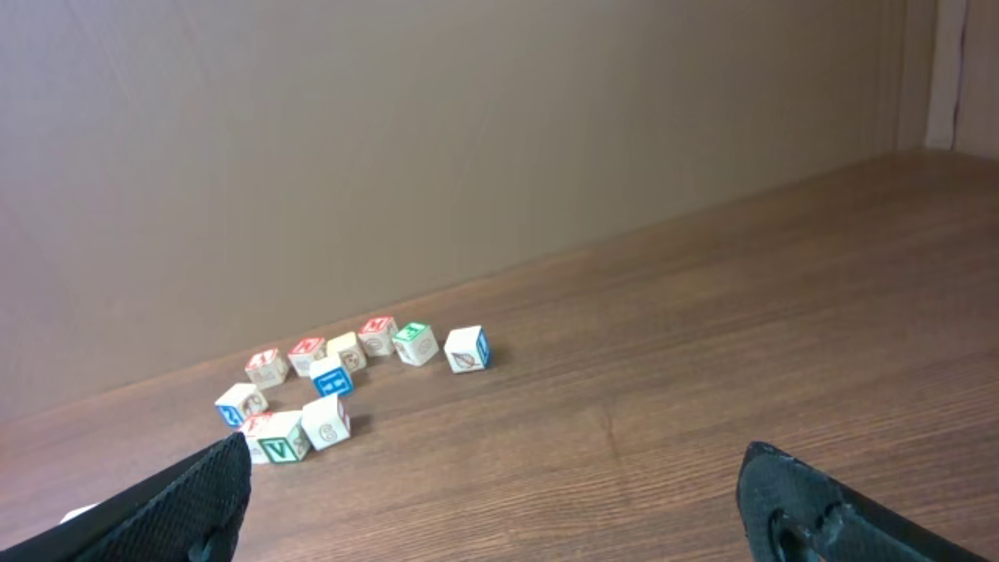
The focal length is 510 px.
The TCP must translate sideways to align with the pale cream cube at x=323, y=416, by 14.1 centimeters to the left.
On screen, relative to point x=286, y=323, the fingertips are lower.
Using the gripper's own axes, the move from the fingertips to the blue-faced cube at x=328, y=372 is 16.0 centimeters to the left, 20.9 centimeters down and 32.9 centimeters forward.
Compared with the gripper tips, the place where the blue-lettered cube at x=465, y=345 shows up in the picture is higher.
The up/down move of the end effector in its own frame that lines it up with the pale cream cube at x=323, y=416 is 20.2 centimeters down.
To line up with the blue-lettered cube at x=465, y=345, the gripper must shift left.
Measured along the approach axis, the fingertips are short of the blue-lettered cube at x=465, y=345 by 31.2 centimeters.
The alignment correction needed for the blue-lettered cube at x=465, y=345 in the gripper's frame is 2.8 centimeters to the left and 16.8 centimeters down.
